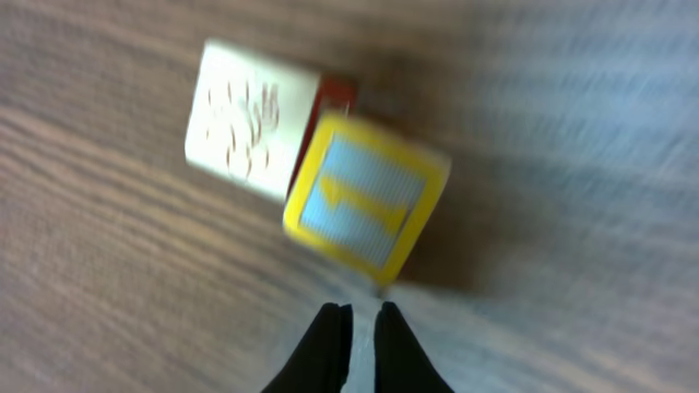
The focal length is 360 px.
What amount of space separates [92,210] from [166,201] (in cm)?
3.9

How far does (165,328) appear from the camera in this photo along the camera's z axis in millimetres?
143

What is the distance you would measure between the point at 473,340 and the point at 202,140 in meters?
0.096

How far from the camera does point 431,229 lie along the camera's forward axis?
4.14 inches

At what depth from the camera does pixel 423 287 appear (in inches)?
4.28

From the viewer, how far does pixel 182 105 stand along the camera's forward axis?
123 millimetres

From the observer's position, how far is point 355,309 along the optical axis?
11.7 cm

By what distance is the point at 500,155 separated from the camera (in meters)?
0.097

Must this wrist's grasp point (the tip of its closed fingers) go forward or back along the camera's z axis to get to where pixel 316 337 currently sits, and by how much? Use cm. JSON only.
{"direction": "back", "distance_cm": 2.4}

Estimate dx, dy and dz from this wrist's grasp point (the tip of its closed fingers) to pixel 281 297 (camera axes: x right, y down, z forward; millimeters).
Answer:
(-23, 1, 29)

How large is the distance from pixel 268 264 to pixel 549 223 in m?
0.089

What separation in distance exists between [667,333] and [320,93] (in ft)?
0.354

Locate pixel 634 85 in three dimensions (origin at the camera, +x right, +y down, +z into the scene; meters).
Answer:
(0.069, -0.027, 0.085)

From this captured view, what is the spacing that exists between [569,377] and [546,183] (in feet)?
0.185

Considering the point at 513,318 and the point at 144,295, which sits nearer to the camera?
the point at 513,318

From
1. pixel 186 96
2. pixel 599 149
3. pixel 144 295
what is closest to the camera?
pixel 599 149

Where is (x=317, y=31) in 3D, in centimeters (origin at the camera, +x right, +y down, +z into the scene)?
(-1.0, -5.0, 10.6)

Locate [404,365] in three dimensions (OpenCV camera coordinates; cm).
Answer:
(0.9, 2.9, 6.1)

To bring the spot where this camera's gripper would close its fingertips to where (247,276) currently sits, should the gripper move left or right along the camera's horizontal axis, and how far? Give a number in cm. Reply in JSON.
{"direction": "left", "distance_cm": 3.6}

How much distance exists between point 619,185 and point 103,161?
173 mm

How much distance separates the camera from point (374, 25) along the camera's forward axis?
10.1 centimetres

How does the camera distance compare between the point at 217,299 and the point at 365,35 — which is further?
the point at 217,299

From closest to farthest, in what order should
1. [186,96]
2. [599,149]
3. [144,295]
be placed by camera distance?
[599,149]
[186,96]
[144,295]

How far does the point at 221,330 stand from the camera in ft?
0.441

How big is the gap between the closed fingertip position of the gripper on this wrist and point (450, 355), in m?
0.038

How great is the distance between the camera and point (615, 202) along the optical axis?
91 mm

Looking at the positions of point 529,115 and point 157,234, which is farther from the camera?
point 157,234
